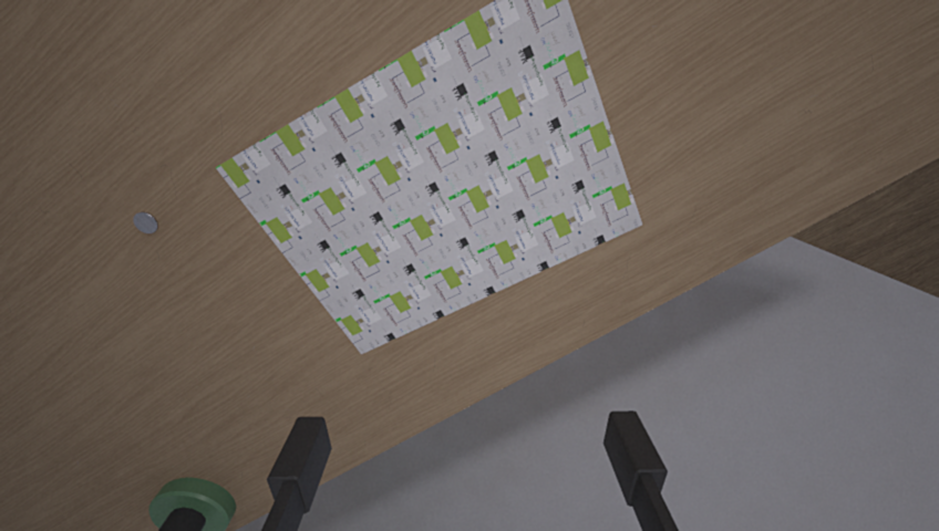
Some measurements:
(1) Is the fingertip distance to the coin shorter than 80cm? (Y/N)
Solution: Y
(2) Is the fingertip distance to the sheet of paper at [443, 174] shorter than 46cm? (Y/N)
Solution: Y
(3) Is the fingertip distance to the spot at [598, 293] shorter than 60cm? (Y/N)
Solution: Y
